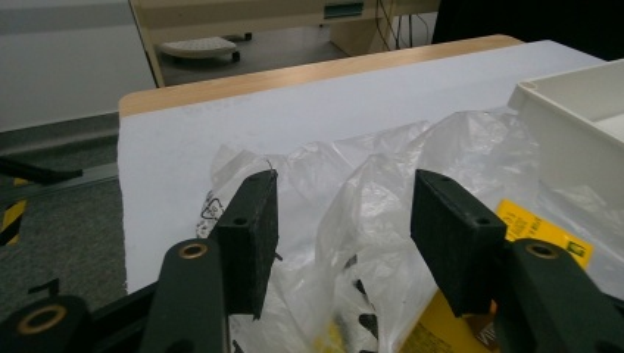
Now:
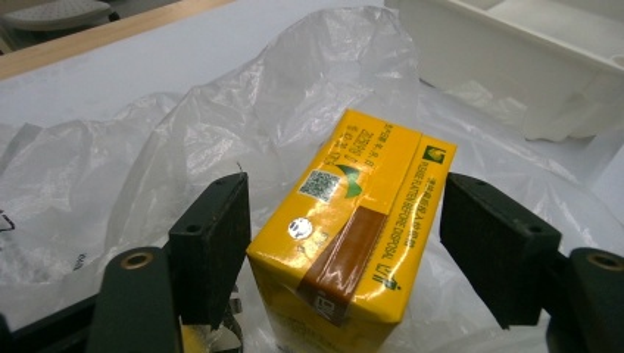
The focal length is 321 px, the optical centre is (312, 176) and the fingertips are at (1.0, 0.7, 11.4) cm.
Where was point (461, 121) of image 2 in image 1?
[570, 221]
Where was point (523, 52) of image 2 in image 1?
out of view
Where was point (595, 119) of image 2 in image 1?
out of view
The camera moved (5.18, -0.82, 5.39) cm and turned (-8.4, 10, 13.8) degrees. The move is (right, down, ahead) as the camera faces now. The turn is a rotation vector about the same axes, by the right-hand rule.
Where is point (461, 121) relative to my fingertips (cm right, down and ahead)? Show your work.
Same point in image 1: (570, 221)
Lens distortion: small, but there's too little parallax to triangulate reliably
Depth ≈ 26.6 cm
Right of the camera = (x - centre x) * depth / focal length = (461 - 312) * 26.6 / 321 = 12.3 cm
Down from the camera = (y - centre y) * depth / focal length = (121 - 176) * 26.6 / 321 = -4.6 cm
From the fingertips = (right, down, depth) - fingertips = (12.3, -4.6, 26.6) - (1.0, 0.7, 11.4) = (11.3, -5.3, 15.2) cm
Between the fingers? no
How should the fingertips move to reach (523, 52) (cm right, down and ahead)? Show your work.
Same point in image 1: out of view, so can't triangulate
Depth ≈ 21.6 cm
Right of the camera ≈ 14.4 cm
Down from the camera ≈ -8.5 cm
From the fingertips = (right, down, depth) - fingertips = (14.4, -8.5, 21.6) - (1.0, 0.7, 11.4) = (13.4, -9.2, 10.2) cm
Between the fingers? no
